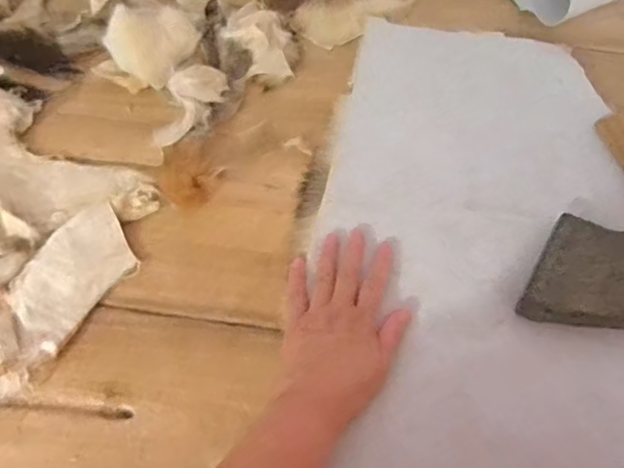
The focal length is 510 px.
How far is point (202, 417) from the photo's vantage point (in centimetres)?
46.8

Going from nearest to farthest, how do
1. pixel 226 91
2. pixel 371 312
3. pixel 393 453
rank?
pixel 393 453 < pixel 371 312 < pixel 226 91

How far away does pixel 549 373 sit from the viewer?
1.447 feet

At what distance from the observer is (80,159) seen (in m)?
0.590

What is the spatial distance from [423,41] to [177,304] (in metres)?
0.429

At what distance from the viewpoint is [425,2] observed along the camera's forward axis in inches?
25.61

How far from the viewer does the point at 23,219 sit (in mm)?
546

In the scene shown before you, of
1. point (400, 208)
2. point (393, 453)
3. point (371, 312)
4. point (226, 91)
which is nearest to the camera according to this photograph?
point (393, 453)

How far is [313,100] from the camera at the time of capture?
0.601 meters

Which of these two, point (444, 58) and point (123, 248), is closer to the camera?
point (123, 248)

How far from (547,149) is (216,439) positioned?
0.443m

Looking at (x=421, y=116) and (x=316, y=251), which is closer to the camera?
(x=316, y=251)

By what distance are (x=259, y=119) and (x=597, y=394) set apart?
445mm

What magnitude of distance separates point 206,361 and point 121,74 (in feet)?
1.154

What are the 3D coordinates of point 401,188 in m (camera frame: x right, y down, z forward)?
(0.097, -0.049, 0.533)

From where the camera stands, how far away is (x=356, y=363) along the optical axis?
44.8 cm

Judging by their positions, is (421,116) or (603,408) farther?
(421,116)

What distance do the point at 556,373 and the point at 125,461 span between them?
37.3cm

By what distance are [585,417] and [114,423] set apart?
0.404m

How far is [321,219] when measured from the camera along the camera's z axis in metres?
0.532

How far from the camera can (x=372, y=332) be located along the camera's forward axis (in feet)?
1.520

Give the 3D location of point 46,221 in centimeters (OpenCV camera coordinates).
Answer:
(-26.3, -1.6, 55.2)

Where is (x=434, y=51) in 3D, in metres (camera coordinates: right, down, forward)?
(0.156, -0.233, 0.616)
